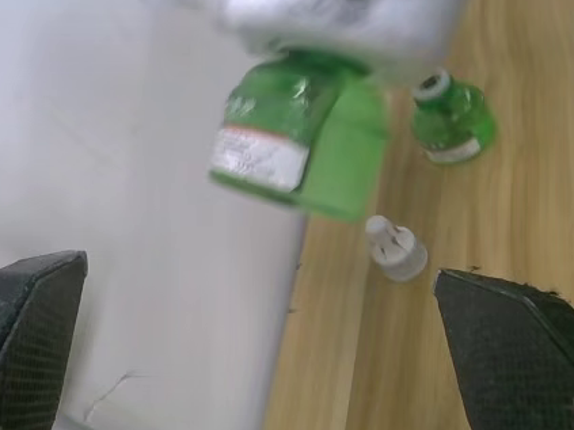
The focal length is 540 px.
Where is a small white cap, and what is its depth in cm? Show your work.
Location: (392, 248)
Endpoints: (375, 262), (411, 231)
Apparent span = √((411 − 375)² + (262 − 231)²) = 48 px
Real span ≈ 2.8 cm
Distance = focal length × real span ÷ apparent span = 540 × 2.8 ÷ 48 = 31.5 cm
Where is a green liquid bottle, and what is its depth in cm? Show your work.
Location: (303, 141)
Endpoints: (225, 105), (383, 150)
Apparent span = √((383 − 225)² + (150 − 105)²) = 164 px
Real span ≈ 4.6 cm
Distance = focal length × real span ÷ apparent span = 540 × 4.6 ÷ 164 = 15.1 cm
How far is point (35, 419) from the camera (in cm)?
7.7
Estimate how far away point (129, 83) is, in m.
0.295
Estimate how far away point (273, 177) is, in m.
0.141
